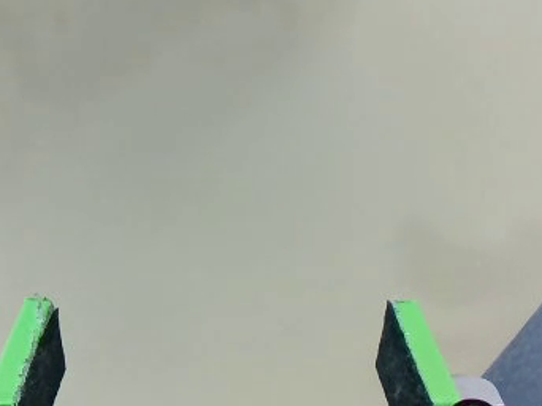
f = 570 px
[request] How far does the surface at (297, 240) lie from the point of view of this shot?
[reply] The surface at (297, 240) lies at roughly 44cm from the camera.
[request] camera to the surface at (427, 281) distance pls
[reply] The z-distance from the camera to the surface at (427, 281) is 44cm.
[request] Please tell me the depth of the surface at (229, 218) as seen from the camera.
[reply] The photo places the surface at (229, 218) at a depth of 44cm.
